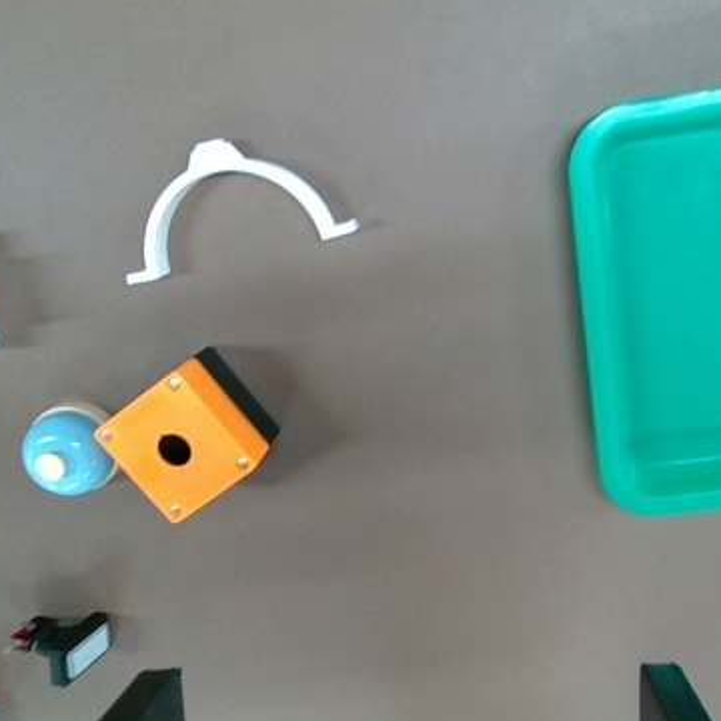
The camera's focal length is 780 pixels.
For this image, determine the depth of the orange box at x=193, y=435.
Answer: About 47.5 cm
What gripper opening do I need for the orange box at x=193, y=435?
Answer: About 9.0 cm
